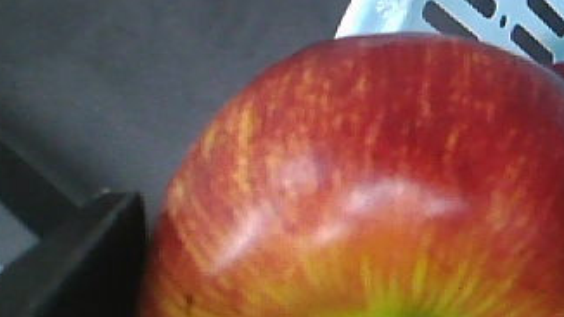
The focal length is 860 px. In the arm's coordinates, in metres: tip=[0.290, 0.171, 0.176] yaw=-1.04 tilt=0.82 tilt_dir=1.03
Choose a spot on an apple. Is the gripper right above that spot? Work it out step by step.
Apple: at (397, 279)
Spot straight below the gripper: (399, 259)
Error right in the picture ≈ 0.011 m
Error up in the picture ≈ -0.004 m
Picture right, in the arm's axes = (cos(yaw), sin(yaw)) = (cos(-1.04), sin(-1.04)) = (0.506, -0.862)
Picture up, in the arm's axes = (-sin(yaw), cos(yaw)) = (0.862, 0.506)
Move = error right × picture right + error up × picture up = 0.011 × (0.506, -0.862) + (-0.004) × (0.862, 0.506) = (0.002, -0.012) m
Target = tip + move = (0.290, 0.171) + (0.002, -0.012) = (0.292, 0.159) m
Distance to move = √(0.002² + (-0.012)²) = 0.012 m
Lined up (within 0.02 m)? 0.012 < 0.02, so yes
